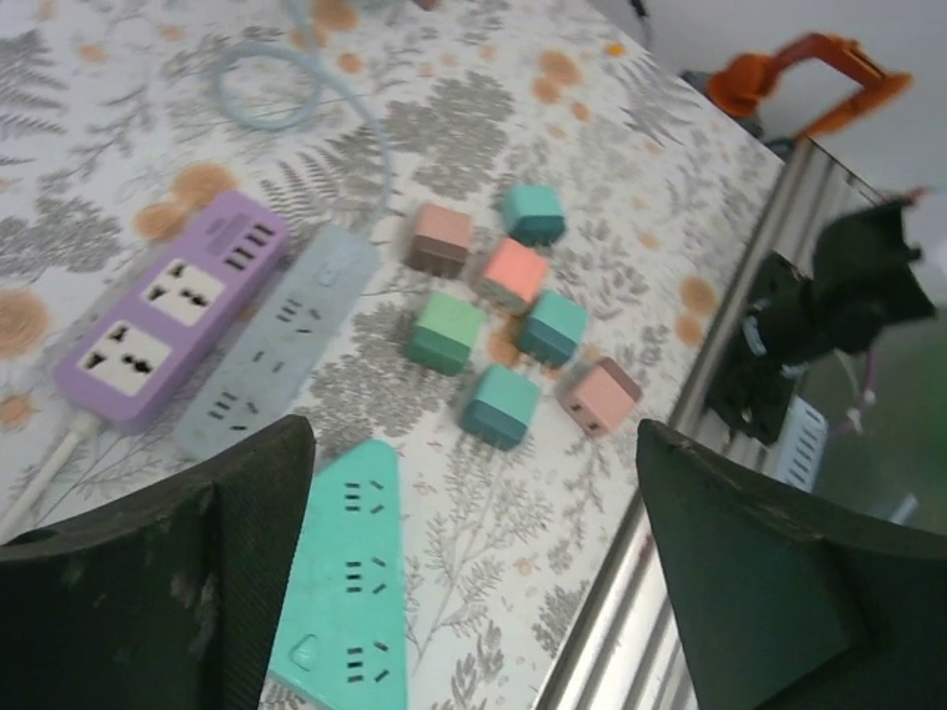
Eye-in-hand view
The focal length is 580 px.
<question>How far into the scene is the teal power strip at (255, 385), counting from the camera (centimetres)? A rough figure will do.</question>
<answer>Around 33 cm</answer>
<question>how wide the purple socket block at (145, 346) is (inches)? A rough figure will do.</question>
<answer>Around 2 in</answer>
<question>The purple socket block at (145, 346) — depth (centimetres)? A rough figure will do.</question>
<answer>Around 32 cm</answer>
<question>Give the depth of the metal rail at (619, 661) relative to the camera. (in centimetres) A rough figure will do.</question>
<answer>Around 37 cm</answer>
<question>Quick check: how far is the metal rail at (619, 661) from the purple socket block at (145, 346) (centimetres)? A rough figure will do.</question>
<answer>Around 35 cm</answer>
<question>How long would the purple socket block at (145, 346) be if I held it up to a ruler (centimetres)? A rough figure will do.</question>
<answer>Around 16 cm</answer>
